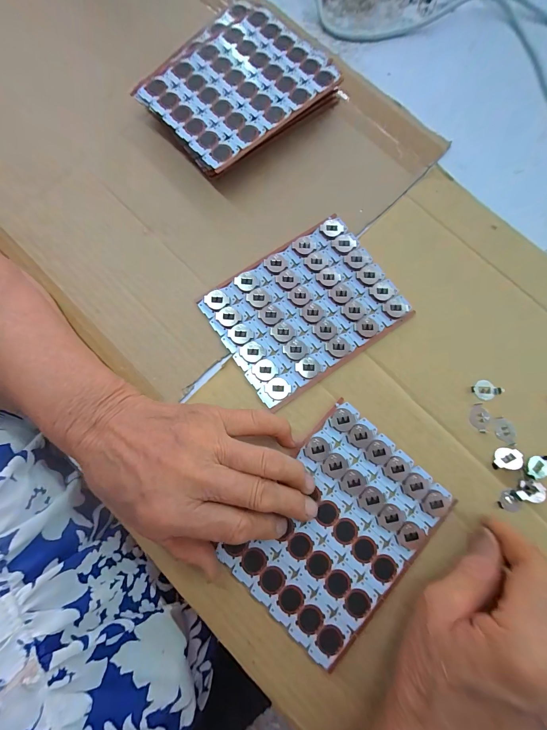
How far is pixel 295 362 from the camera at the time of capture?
0.797 ft

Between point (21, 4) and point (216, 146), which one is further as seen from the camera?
point (21, 4)

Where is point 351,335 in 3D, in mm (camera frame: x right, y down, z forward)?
(65, -25, 250)

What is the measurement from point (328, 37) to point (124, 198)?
11.54 inches

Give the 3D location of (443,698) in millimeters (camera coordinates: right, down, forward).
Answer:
(89, 174, 156)

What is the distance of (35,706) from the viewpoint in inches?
5.61

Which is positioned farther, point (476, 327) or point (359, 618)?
point (476, 327)

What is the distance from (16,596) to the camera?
157 millimetres

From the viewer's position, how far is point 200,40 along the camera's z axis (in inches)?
10.87

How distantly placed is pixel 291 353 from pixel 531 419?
0.201m

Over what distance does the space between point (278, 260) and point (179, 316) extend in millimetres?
97

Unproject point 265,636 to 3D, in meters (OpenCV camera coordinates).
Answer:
(-0.006, 0.190, 0.209)

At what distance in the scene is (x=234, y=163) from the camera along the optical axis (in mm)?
261

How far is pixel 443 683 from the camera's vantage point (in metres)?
0.158

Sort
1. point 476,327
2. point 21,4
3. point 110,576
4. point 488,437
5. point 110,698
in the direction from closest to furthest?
point 110,698
point 110,576
point 488,437
point 476,327
point 21,4

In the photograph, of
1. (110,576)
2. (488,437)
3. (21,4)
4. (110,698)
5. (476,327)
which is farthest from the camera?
(21,4)

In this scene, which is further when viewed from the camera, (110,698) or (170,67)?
(170,67)

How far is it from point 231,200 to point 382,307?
0.169 metres

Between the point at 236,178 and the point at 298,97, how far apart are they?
9.4 centimetres

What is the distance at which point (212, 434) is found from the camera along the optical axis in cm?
18.7

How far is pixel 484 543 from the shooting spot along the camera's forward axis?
20.2 cm

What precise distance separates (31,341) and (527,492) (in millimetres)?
371

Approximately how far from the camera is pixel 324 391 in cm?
24.1
